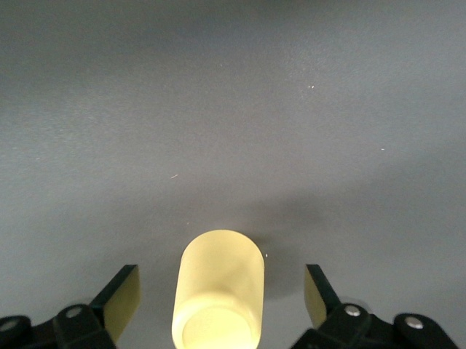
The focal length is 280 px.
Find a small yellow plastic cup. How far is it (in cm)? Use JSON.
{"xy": [219, 299], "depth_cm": 17.3}
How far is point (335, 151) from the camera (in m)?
0.241
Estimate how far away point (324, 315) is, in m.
0.114
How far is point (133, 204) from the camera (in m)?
0.245
